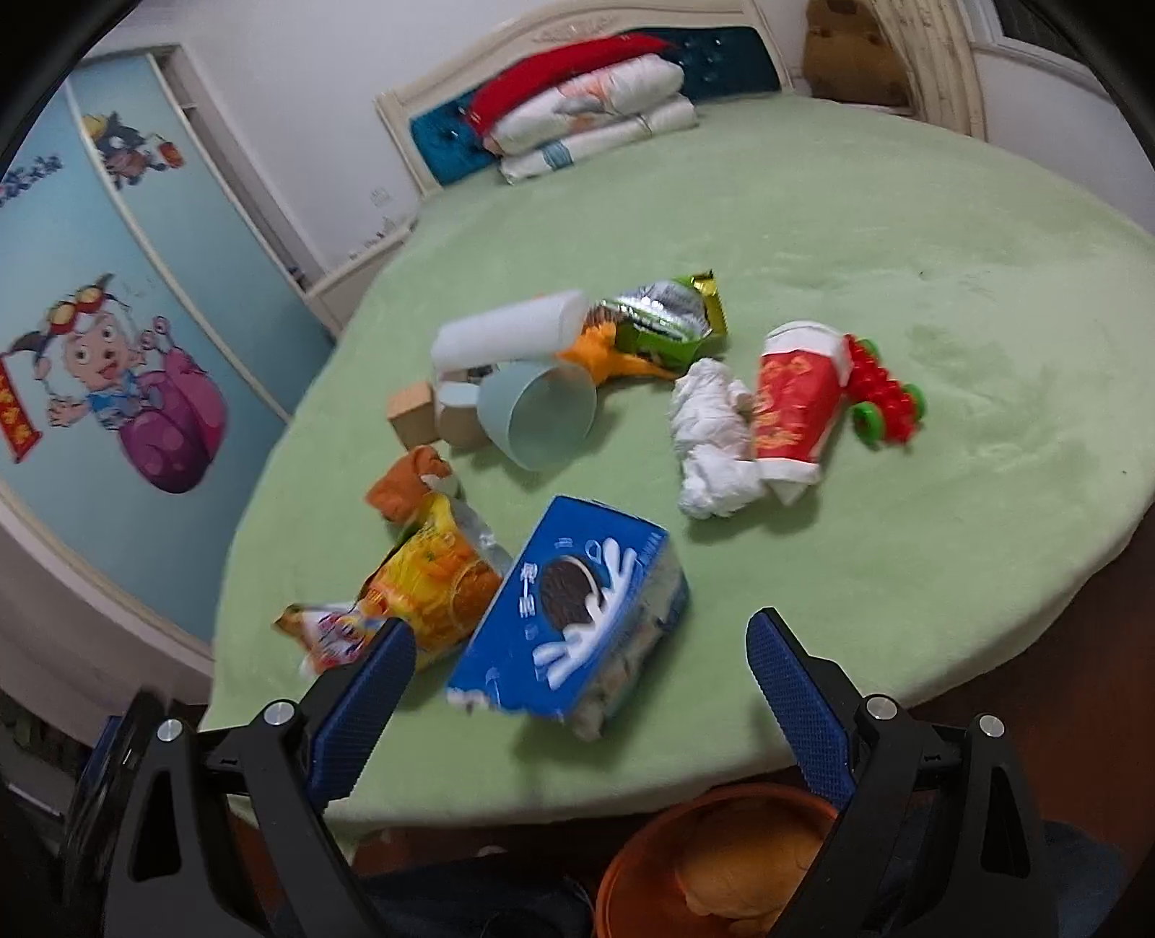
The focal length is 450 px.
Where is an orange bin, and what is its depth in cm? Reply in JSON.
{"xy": [627, 881], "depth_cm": 30.1}
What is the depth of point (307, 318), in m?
1.58
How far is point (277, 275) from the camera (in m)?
1.39
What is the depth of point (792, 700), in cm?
8.4
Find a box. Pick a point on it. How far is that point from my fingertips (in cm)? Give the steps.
Where the fingertips would meet: pixel (585, 624), depth: about 12.9 cm
Box: pixel (595, 587), depth: about 13.8 cm
Ahead = object depth - fingertip depth = 13.8 - 12.9 = 0.9 cm
Right of the fingertips: about 0.3 cm
Down from the fingertips: about -0.9 cm
Straight-line distance = sqrt(ahead^2 + right^2 + down^2) = sqrt(0.9^2 + 0.3^2 + (-0.9)^2) = 1.3 cm
